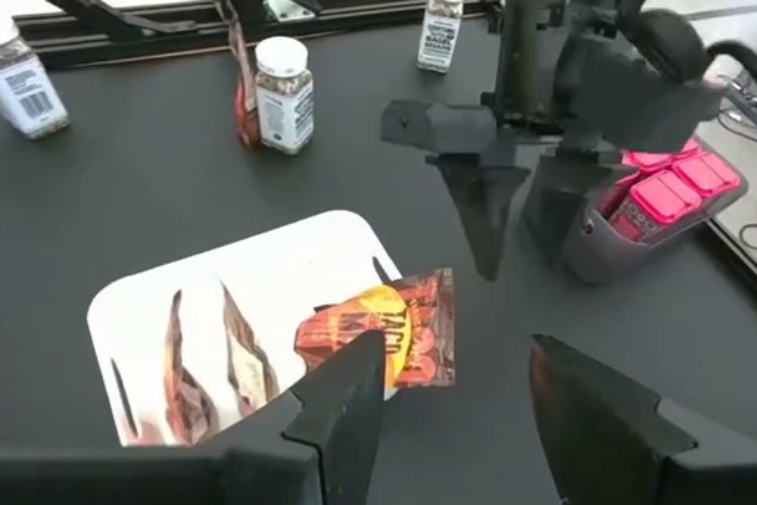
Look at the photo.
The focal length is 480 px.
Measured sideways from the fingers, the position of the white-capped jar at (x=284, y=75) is 13.1 cm left.
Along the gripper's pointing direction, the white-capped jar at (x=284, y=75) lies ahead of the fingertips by 36.9 cm.
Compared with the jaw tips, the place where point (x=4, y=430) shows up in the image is lower.
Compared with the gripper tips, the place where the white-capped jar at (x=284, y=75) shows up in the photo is higher.
